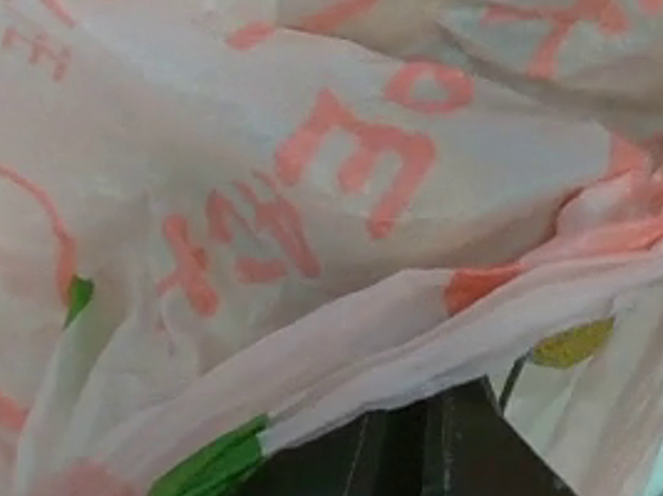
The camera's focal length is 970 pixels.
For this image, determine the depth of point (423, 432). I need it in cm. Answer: The depth is 10.3 cm.
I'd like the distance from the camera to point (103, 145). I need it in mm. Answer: 227 mm or so.
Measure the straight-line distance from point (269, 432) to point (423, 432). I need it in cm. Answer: I'd say 1.6 cm.
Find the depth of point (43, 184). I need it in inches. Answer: Close to 9.3 in.
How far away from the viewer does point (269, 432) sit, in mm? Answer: About 105 mm.
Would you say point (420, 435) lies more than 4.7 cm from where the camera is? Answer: yes
